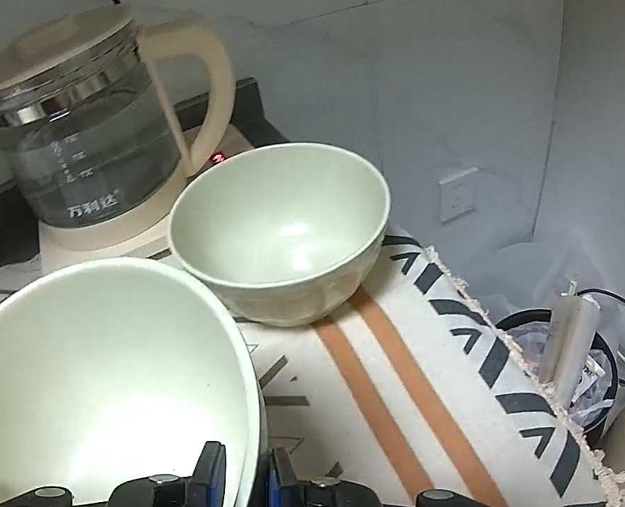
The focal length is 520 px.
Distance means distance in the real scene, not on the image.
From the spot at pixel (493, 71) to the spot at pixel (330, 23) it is 30.3 cm.
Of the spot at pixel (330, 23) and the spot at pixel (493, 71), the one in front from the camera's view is the spot at pixel (330, 23).
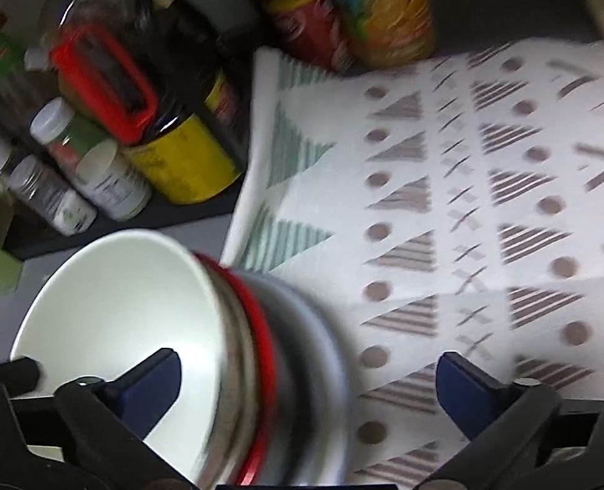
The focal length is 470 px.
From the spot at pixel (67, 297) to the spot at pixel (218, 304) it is 10.5 cm.
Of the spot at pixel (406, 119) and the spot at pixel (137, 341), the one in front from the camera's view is the spot at pixel (137, 341).
